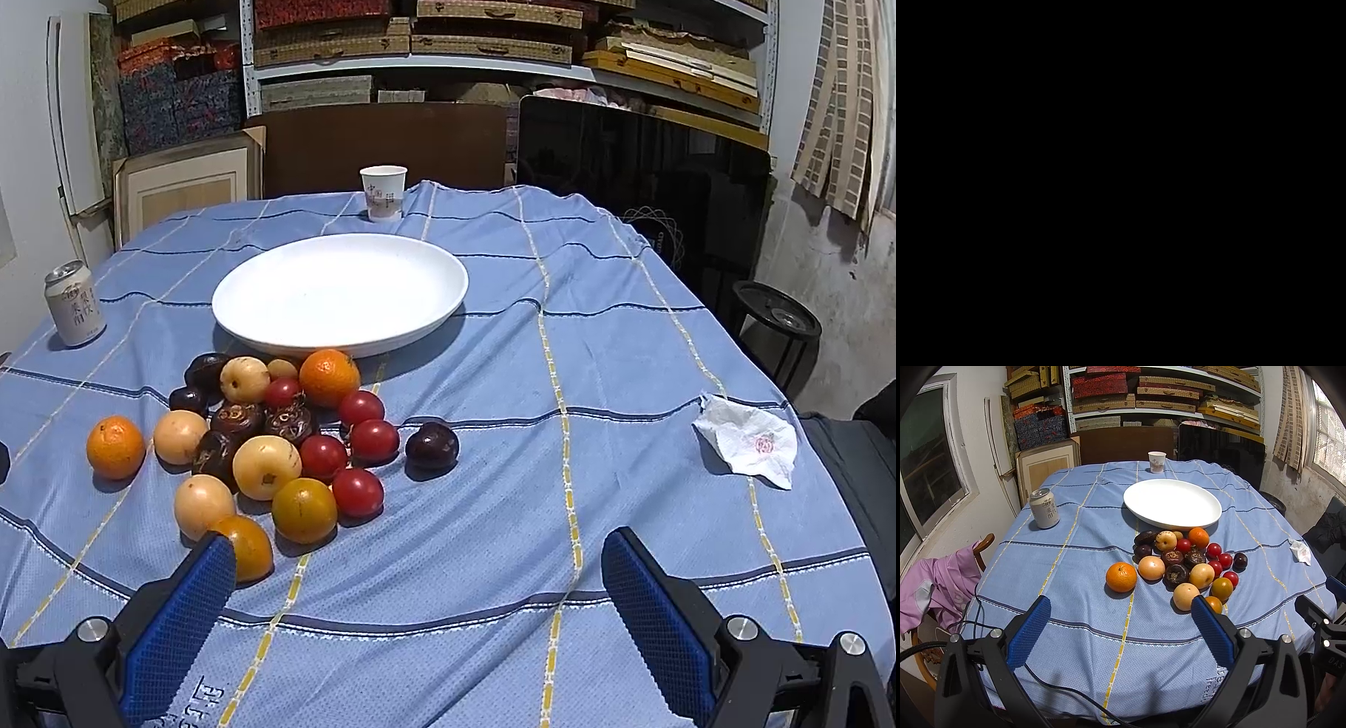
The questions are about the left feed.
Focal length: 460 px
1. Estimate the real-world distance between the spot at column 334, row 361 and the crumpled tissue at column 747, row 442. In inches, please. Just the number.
12.6
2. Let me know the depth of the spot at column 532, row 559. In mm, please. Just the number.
230
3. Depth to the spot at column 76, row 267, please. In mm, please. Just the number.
382
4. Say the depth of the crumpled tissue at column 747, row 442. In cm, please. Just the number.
29.3
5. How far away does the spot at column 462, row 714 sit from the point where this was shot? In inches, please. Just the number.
6.1
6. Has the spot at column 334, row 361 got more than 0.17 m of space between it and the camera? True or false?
True
